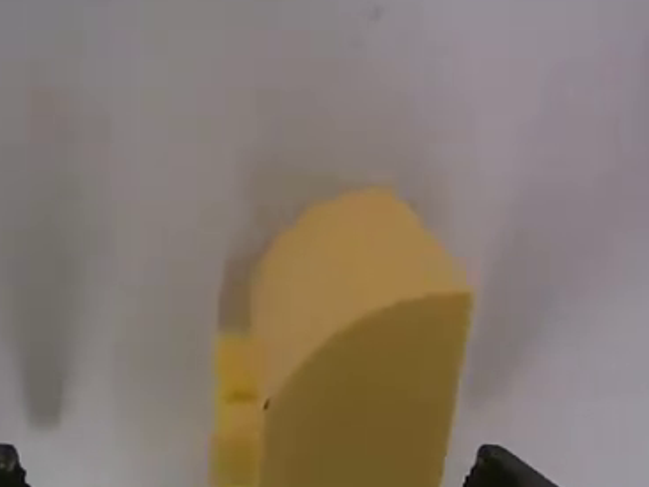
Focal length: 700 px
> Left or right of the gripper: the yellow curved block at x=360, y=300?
Looks like right.
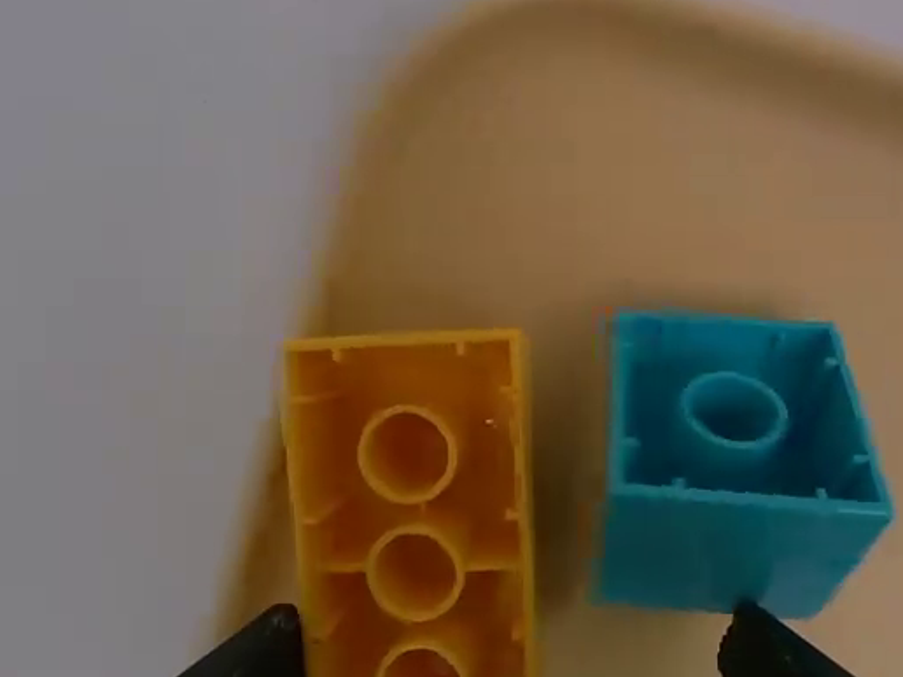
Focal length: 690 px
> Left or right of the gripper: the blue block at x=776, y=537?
Looks like right.
